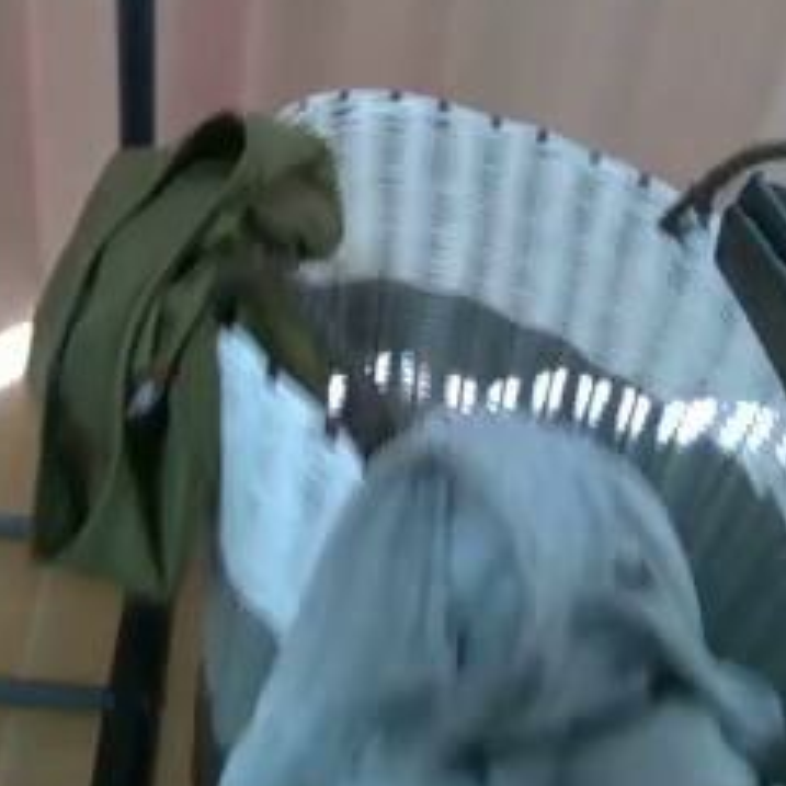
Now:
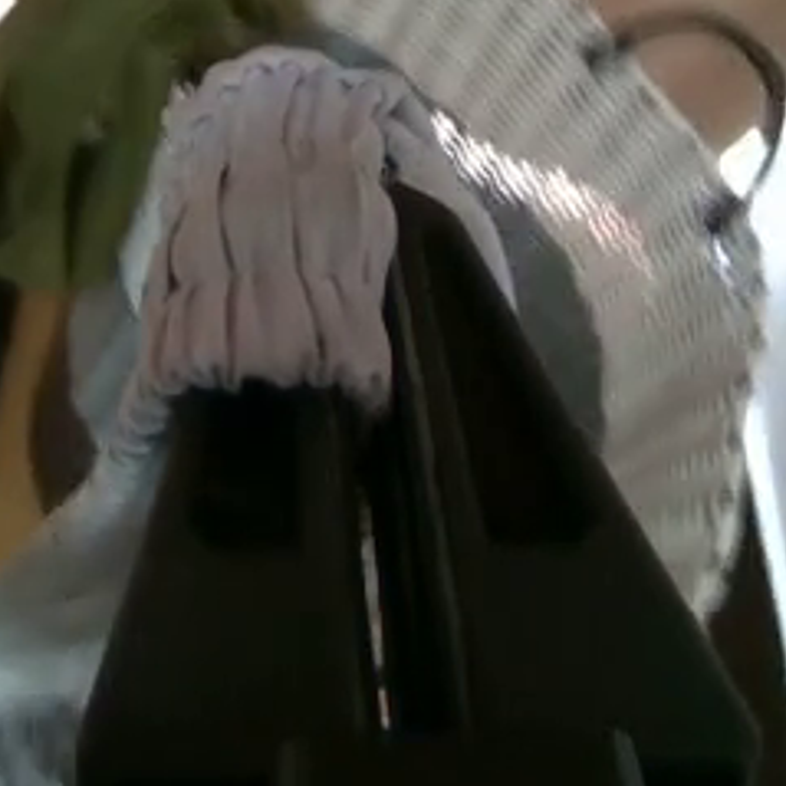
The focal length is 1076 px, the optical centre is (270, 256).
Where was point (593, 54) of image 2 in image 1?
[670, 223]
